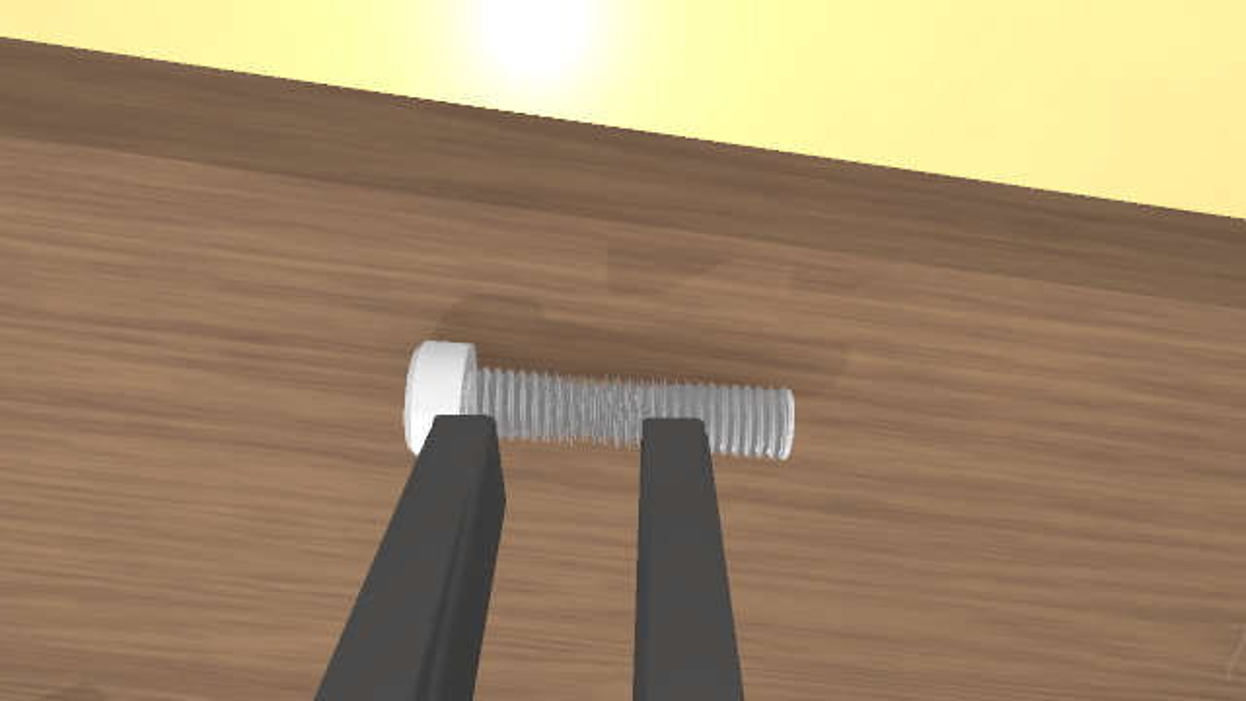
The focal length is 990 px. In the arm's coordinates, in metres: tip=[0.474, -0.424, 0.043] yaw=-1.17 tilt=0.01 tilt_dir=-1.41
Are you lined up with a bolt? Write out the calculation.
Bolt: at (588, 407)
Going straight down, the gripper lands at: (585, 318)
Gap right in the picture: about 0.001 m
Gap up in the picture: about -0.008 m
Picture right, in the arm's axes = (cos(yaw), sin(yaw)) = (cos(-1.17), sin(-1.17)) = (0.390, -0.921)
Picture up, in the arm's axes = (-sin(yaw), cos(yaw)) = (0.921, 0.390)
Move = gap right * picture right + gap up * picture up = 0.001 * (0.390, -0.921) + (-0.008) * (0.921, 0.390) = (-0.007, -0.004) m
Target = tip + move = (0.474, -0.424) + (-0.007, -0.004) = (0.467, -0.428) m
Distance to move = sqrt((-0.007)^2 + (-0.004)^2) = 0.008 m
Lined up (within 0.02 m)? 0.008 < 0.02, so yes
